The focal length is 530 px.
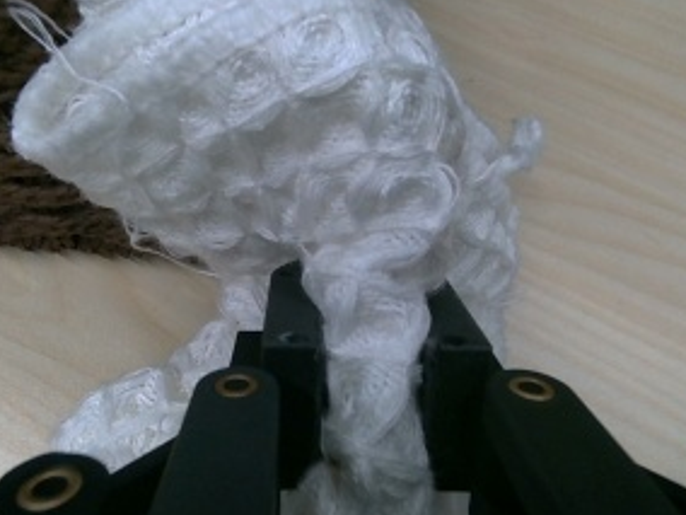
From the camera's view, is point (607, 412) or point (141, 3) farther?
point (607, 412)

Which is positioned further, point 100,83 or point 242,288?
point 242,288

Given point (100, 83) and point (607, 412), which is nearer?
point (100, 83)

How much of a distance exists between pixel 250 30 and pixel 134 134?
2.3 centimetres

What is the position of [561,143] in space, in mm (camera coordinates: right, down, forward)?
(77, -40, 194)

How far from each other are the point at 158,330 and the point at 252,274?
6.2 cm

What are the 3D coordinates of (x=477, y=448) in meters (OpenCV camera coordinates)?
(0.019, 0.027, 0.076)

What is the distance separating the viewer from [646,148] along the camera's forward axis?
0.20m

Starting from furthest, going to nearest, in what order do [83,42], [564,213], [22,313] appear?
[564,213] > [22,313] > [83,42]

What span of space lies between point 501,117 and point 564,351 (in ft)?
0.29

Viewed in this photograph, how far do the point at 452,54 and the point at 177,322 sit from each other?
0.15 meters

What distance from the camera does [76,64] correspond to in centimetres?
7.2

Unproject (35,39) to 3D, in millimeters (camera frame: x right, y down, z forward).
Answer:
(-45, -32, 73)

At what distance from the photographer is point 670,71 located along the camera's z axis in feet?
0.70

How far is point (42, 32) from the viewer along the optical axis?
7.0 cm

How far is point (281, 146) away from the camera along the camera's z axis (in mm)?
80

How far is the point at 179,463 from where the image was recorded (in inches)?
2.14

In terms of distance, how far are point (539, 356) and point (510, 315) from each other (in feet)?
0.05

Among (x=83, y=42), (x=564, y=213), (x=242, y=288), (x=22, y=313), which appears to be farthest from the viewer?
(x=564, y=213)

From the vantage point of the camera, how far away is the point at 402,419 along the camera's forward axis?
7.8 centimetres

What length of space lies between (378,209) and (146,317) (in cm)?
9.8

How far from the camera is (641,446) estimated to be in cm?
14.7

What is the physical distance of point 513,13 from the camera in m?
0.22
